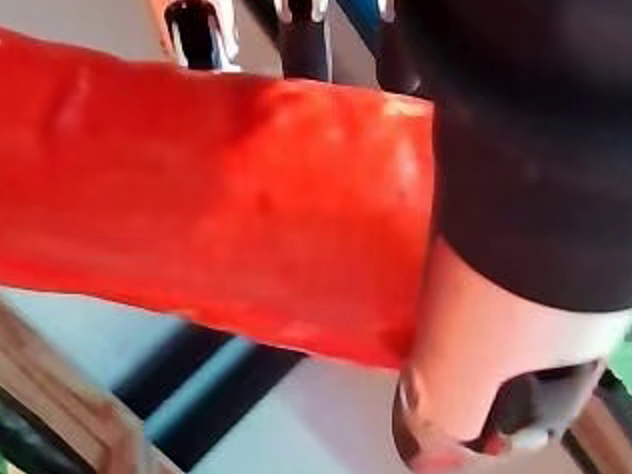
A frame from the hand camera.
* **the orange carrot at x=73, y=173 depth value:** 11.9 centimetres.
* **camera depth of the spot at pixel x=429, y=339:** 9.5 centimetres.
* **the spot at pixel x=503, y=449 depth from viewpoint:** 9.9 centimetres.
* **distance from camera to the spot at pixel x=459, y=297:** 8.4 centimetres.
* **camera depth of the spot at pixel x=431, y=65:** 6.4 centimetres.
* **estimated depth of the spot at pixel x=625, y=253:** 6.8 centimetres.
* **camera-to-spot at pixel x=423, y=55 distance:** 6.5 centimetres.
